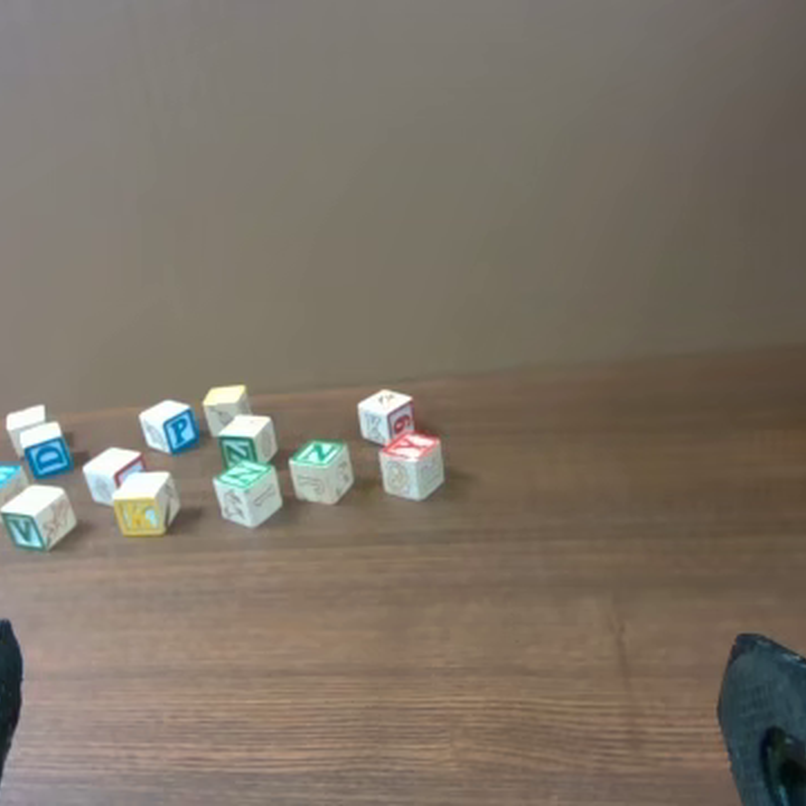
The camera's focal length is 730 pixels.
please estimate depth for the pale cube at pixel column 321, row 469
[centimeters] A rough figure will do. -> 47 cm
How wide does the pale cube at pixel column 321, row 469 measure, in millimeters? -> 40 mm
